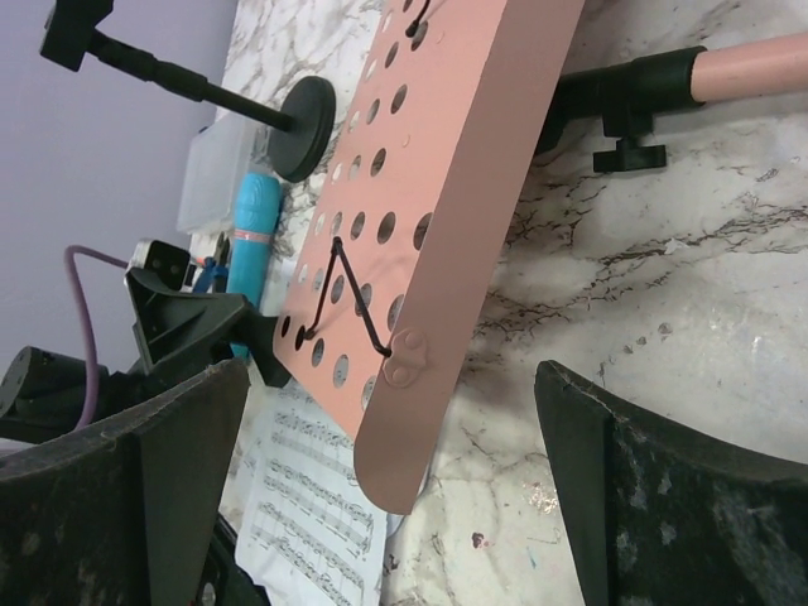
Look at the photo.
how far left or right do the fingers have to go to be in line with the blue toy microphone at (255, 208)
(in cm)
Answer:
15.0 centimeters left.
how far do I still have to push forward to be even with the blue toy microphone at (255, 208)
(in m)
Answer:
0.327 meters.
